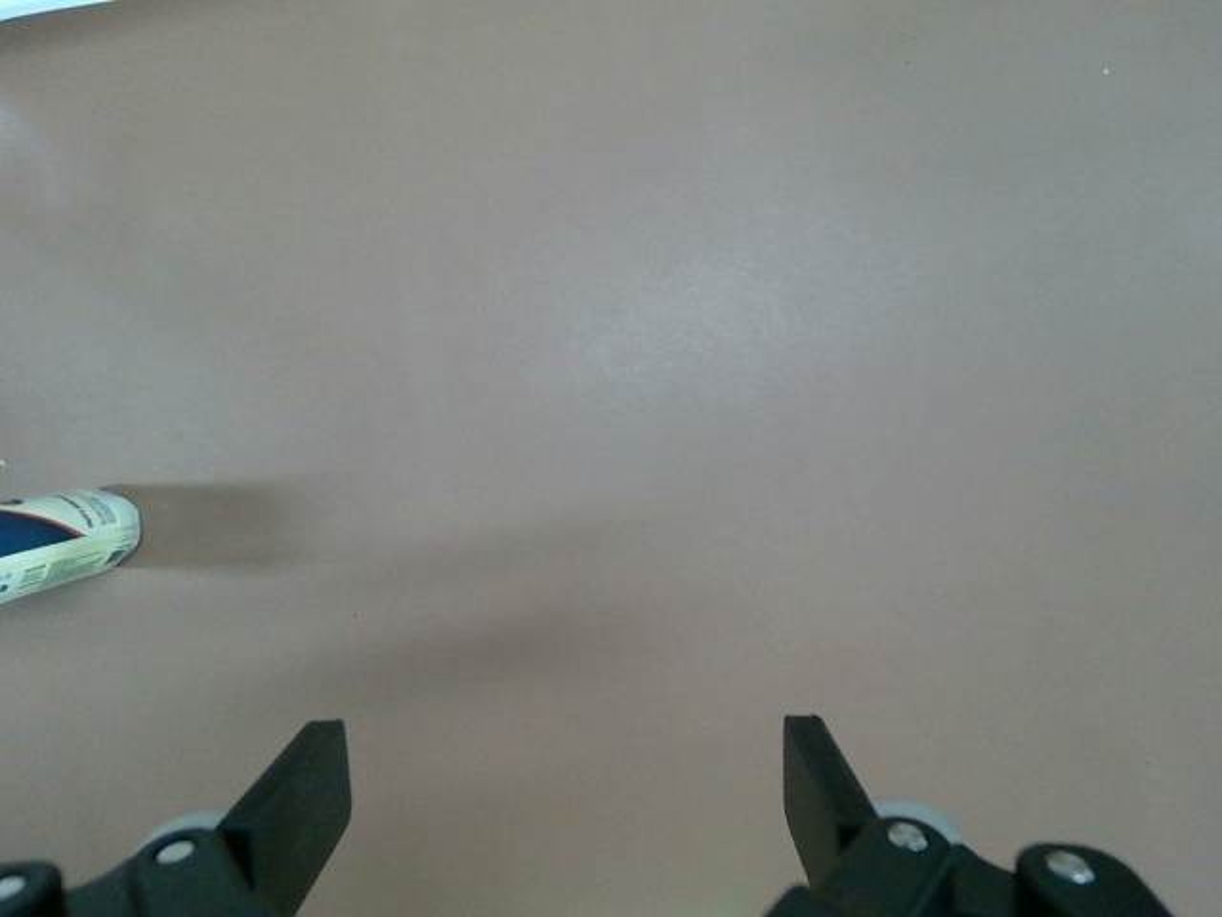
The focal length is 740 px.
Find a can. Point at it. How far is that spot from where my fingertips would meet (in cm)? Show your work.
Where the fingertips would meet: at (567, 730), depth ≈ 16.4 cm
Can: at (65, 535), depth ≈ 56.6 cm
Forward = object depth - fingertip depth = 56.6 - 16.4 = 40.2 cm
Right of the fingertips ≈ -41.5 cm
Down from the fingertips ≈ -0.2 cm
Straight-line distance = √(forward² + right² + down²) = √(40.2² + (-41.5)² + (-0.2)²) = 57.8 cm
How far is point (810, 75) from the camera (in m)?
0.635
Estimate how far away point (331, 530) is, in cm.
66.7
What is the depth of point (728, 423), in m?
0.661
